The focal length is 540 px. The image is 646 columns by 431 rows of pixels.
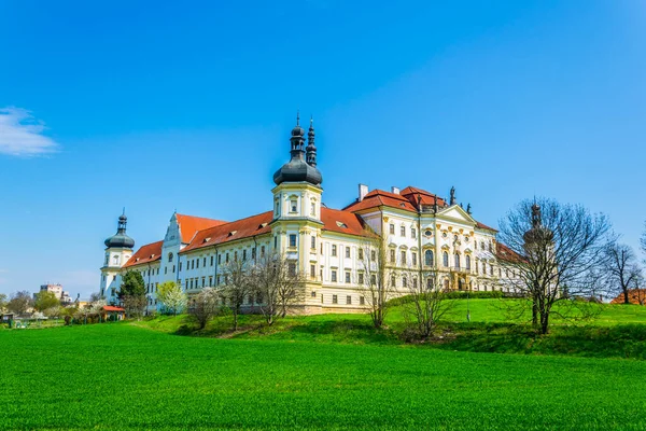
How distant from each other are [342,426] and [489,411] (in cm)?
398

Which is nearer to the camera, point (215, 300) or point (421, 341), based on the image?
point (421, 341)

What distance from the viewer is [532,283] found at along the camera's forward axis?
34156mm

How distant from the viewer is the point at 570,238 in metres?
34.2

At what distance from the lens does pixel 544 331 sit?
3294 cm

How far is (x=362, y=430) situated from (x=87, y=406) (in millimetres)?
6986

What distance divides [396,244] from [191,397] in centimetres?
5069

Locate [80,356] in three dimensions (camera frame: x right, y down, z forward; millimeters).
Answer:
(-12069, 6985, 26891)

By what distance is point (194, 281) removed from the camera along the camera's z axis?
7444 centimetres

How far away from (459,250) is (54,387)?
57801 mm

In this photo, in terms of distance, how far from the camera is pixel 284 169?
57.2 meters

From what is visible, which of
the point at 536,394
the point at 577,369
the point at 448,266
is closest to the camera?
the point at 536,394

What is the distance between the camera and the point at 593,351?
29.5m

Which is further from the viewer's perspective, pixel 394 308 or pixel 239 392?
pixel 394 308

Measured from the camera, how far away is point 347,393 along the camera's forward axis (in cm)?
1590

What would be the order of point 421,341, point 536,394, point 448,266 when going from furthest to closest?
point 448,266 > point 421,341 > point 536,394

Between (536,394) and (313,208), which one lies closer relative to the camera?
(536,394)

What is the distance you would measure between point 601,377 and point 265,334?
89.4 ft

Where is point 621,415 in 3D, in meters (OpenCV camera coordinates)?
(6.90, 4.61, 12.48)

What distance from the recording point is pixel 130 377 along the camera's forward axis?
19.1m

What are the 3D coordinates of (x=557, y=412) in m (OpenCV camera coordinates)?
(5.60, 4.70, 12.94)

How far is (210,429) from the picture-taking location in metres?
11.0

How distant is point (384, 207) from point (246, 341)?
29163mm
